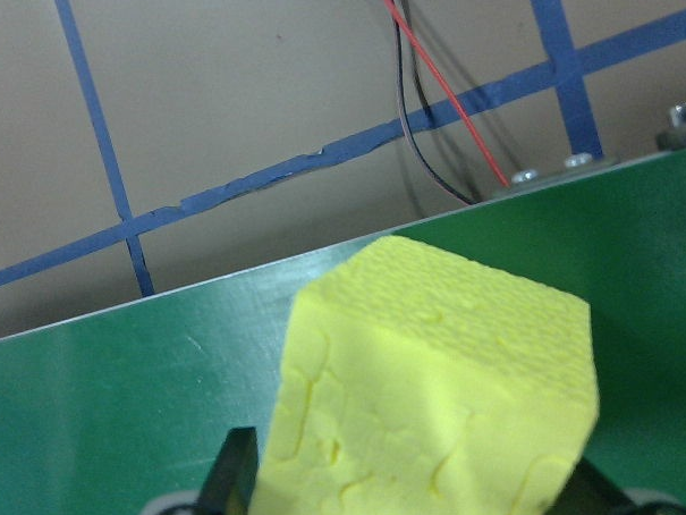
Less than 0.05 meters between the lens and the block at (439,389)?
no
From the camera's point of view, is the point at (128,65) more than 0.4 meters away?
no
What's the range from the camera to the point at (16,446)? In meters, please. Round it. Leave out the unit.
0.26
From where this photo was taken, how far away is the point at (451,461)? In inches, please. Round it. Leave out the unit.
4
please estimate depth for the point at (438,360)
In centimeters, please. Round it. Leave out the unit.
10
